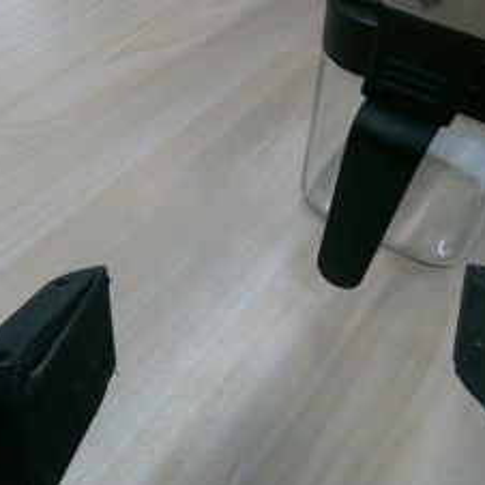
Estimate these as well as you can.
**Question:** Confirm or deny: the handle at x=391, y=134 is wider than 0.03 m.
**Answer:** no

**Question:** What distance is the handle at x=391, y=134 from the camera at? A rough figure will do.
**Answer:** The depth is 0.11 m.

